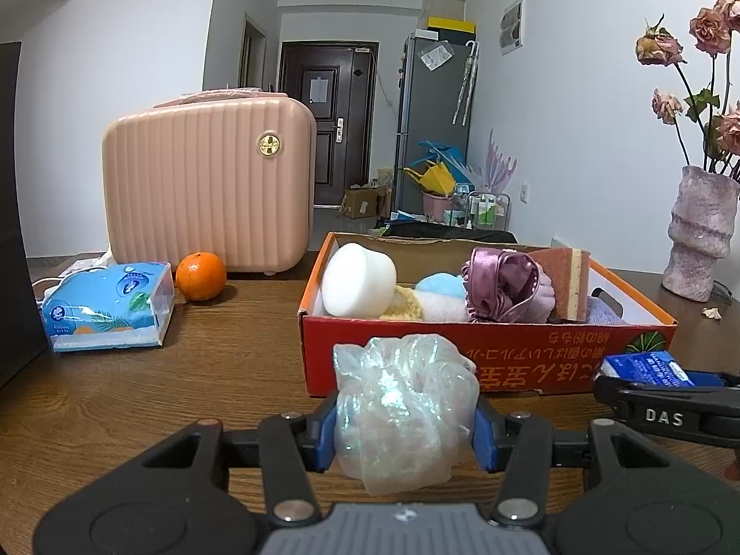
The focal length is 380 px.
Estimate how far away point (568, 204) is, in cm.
141.4
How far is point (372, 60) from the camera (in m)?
3.840
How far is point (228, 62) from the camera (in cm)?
233.8
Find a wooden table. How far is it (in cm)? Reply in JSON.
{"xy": [154, 398], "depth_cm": 24.8}
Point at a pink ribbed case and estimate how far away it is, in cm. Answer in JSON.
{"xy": [205, 188], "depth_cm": 41.1}
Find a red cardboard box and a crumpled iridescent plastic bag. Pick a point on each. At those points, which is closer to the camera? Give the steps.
Red cardboard box: at (487, 354), depth ≈ 27.2 cm
Crumpled iridescent plastic bag: at (403, 413), depth ≈ 11.5 cm
Depths: 11.5 < 27.2
Closer: crumpled iridescent plastic bag
